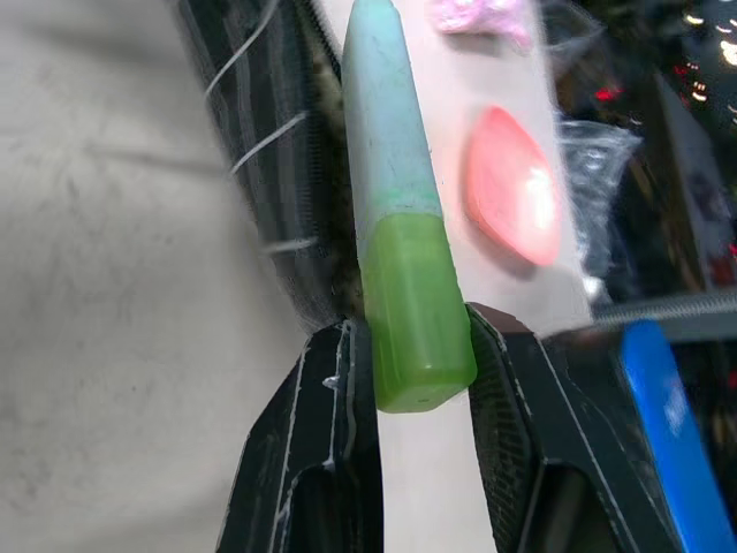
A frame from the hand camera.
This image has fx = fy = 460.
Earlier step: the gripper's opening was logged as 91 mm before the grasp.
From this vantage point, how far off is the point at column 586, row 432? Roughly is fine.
0.06 metres.

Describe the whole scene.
A black two-fingered gripper holds a pen-like object with a pale blue-green body and a bright green end. Behind it are a pale grey surface, a dark striped fabric item with a zipper, and a white strip with a smooth pink oval object on it. On the right are a bright blue object, some clear plastic and a dark area with small lights.

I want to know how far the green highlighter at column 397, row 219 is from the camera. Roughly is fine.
0.10 metres.

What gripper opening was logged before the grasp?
The logged gripper opening was 91 mm.

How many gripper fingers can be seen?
Two fingers

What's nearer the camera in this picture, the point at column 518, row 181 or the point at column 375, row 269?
The point at column 375, row 269.

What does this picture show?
It shows a black gripper holding a green and pale blue-green pen-like object above a cluttered surface.

